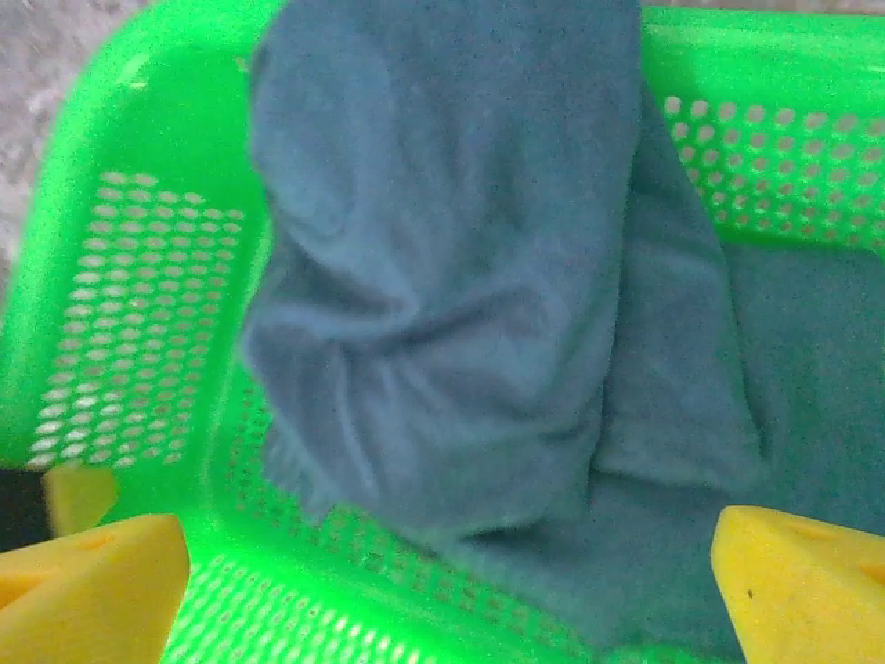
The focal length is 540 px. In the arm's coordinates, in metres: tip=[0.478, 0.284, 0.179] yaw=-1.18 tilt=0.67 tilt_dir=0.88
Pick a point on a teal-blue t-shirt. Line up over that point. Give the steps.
Teal-blue t-shirt: at (457, 277)
Where the gripper would land: (550, 470)
Offset right in the picture ≈ -0.019 m
Offset up in the picture ≈ 0.062 m
Picture right, in the arm's axes = (cos(yaw), sin(yaw)) = (cos(-1.18), sin(-1.18)) = (0.381, -0.925)
Picture up, in the arm's axes = (-sin(yaw), cos(yaw)) = (0.925, 0.381)
Move = offset right * picture right + offset up * picture up = -0.019 * (0.381, -0.925) + 0.062 * (0.925, 0.381) = (0.050, 0.041) m
Target = tip + move = (0.478, 0.284) + (0.050, 0.041) = (0.528, 0.325) m
Length of the move = sqrt(0.050^2 + 0.041^2) = 0.065 m
Already lined up (within 0.02 m)? 0.065 >= 0.02, so no
